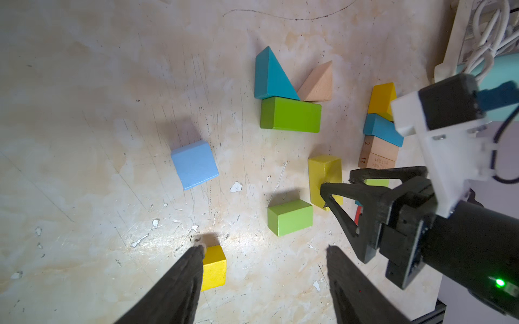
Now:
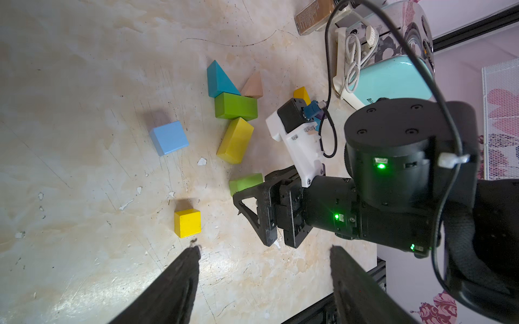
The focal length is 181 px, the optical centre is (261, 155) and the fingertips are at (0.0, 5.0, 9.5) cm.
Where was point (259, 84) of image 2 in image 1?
[329, 80]
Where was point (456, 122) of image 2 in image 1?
out of view
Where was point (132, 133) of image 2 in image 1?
[150, 151]
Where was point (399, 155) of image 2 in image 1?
out of view
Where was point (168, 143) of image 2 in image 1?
[191, 173]
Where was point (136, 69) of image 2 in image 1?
[159, 60]
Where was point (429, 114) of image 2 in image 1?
out of view
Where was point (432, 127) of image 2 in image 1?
out of view
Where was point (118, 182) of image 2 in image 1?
[130, 214]
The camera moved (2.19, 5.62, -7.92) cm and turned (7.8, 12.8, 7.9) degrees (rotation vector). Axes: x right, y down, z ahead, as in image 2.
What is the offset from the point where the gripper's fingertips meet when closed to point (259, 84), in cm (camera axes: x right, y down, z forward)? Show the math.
Same point in image 1: (329, 80)
Lens distortion: small
Corrected for the turn = (329, 80) rotated by (-7.8, -12.8, -7.9) degrees = (276, 105)
Shift in y = 105 − 84 = 21 px
Pixels from centre = 105 − 155 = -50 px
Depth = (focal length × move down − pixels from centre × move ahead) ÷ shift = (181 × 5.62 − (-50) × (-7.92)) ÷ 21 = (1017.22 − 396) ÷ 21 = 621.22 ÷ 21 = 29.6 cm
Right of the camera ≈ -0.2 cm
Down from the camera ≈ -10.9 cm
From the fingertips = (right, down, depth) − fingertips = (-0.2, -10.9, 29.6) − (0.0, 5.0, 9.5) = (-0.2, -15.9, 20.1) cm
Is that point where the fingertips would close? no
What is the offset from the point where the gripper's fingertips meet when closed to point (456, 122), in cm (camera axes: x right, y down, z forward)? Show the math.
Same point in image 1: out of view, so can't triangulate
Estimated depth ≈ 10.9 cm
Right of the camera = (x − centre x) × depth ÷ focal length = (456 − 261) × 10.9 ÷ 181 = 11.7 cm
Down from the camera = (y − centre y) × depth ÷ focal length = (122 − 155) × 10.9 ÷ 181 = -2.0 cm
From the fingertips = (right, down, depth) − fingertips = (11.7, -2.0, 10.9) − (0.0, 5.0, 9.5) = (11.7, -7.0, 1.4) cm
Is that point where the fingertips would close? no
